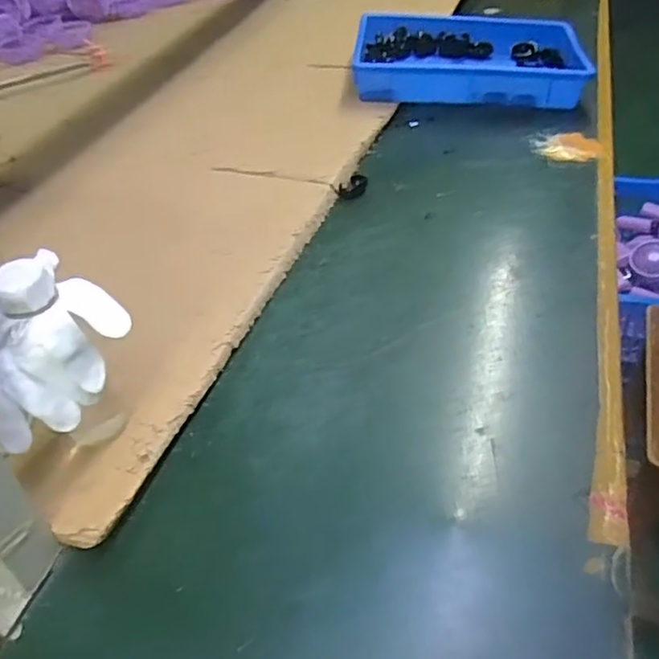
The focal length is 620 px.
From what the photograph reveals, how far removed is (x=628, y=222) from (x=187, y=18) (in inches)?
41.19

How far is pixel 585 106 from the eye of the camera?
0.968 metres

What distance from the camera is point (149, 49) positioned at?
1.169 meters

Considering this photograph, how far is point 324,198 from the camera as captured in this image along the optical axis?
2.615ft

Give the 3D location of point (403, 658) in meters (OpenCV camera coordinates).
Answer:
(0.049, 0.219, 0.416)

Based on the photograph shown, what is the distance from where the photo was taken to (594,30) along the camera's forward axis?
1.226 metres

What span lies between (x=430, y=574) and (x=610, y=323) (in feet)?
1.025

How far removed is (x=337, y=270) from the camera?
2.314 feet

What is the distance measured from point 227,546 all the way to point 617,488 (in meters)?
0.300

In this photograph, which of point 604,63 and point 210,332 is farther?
point 604,63

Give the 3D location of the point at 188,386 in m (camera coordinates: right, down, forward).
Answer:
(-0.126, 0.051, 0.560)

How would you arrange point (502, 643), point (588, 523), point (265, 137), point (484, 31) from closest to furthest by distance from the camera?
point (502, 643), point (588, 523), point (265, 137), point (484, 31)

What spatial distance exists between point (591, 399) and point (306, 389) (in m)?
0.253

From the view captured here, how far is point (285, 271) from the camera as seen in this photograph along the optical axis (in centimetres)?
70.2

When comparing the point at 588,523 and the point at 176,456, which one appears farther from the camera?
the point at 176,456

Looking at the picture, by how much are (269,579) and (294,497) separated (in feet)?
0.227

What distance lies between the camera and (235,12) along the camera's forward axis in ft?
4.316

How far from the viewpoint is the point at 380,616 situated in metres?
0.438

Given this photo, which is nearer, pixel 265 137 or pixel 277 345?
pixel 277 345

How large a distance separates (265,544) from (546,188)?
578mm

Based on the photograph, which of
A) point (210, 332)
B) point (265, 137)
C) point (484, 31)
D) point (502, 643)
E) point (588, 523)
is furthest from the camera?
point (484, 31)

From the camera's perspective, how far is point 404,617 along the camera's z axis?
436 millimetres

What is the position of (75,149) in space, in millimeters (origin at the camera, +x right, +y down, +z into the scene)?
(-386, -275, 951)
